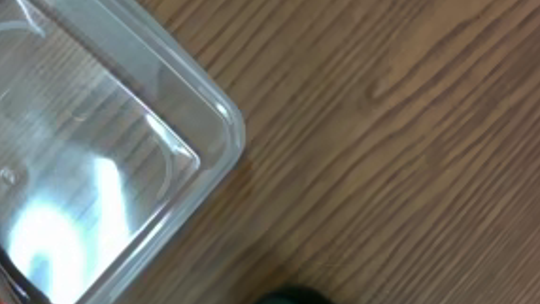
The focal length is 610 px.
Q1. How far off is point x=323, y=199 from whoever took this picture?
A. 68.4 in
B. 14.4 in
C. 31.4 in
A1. B. 14.4 in

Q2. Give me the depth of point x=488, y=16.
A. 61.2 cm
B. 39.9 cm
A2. B. 39.9 cm

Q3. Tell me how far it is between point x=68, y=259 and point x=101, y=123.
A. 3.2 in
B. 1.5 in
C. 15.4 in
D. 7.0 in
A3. A. 3.2 in

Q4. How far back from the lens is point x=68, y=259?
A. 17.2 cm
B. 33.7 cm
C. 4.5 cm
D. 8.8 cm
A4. B. 33.7 cm

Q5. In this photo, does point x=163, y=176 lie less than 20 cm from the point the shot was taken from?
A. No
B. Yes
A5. A. No

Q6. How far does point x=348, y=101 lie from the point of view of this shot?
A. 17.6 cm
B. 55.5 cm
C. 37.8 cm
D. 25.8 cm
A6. C. 37.8 cm

